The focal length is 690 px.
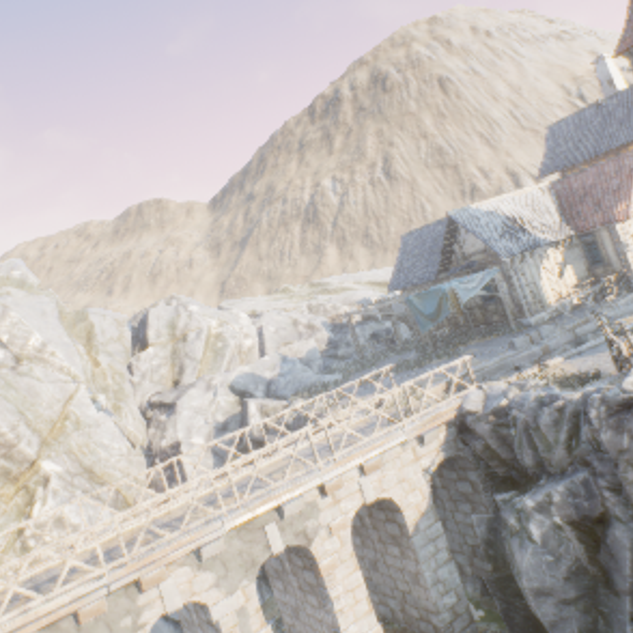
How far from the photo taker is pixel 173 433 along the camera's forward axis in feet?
116

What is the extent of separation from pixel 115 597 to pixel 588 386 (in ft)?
42.6

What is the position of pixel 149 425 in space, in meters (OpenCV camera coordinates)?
(-8.89, 5.59, 36.58)

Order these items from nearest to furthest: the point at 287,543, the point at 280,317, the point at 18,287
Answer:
the point at 287,543, the point at 18,287, the point at 280,317

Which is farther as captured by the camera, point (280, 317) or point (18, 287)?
point (280, 317)

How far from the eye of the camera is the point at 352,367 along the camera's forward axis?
38.3 metres

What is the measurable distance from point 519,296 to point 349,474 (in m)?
17.1

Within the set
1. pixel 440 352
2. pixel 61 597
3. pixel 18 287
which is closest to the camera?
pixel 61 597

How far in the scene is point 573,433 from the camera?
1821cm

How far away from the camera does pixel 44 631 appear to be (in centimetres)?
1555

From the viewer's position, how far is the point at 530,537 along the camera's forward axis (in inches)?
755

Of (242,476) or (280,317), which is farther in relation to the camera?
(280,317)

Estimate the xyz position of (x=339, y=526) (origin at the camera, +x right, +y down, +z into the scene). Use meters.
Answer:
(0.55, 5.60, 19.39)

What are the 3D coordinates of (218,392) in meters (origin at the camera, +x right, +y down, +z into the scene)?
(-5.37, 3.97, 37.33)

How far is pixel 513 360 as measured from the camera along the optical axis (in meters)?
27.0

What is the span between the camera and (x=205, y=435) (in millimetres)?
35266

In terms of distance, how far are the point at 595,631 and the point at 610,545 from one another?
250 centimetres

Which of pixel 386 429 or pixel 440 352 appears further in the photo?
pixel 440 352

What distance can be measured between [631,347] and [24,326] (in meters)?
29.5

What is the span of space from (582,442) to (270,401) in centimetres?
1752

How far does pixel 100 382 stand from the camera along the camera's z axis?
37438 mm

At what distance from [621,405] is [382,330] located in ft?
89.1

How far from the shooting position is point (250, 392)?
37.2 m
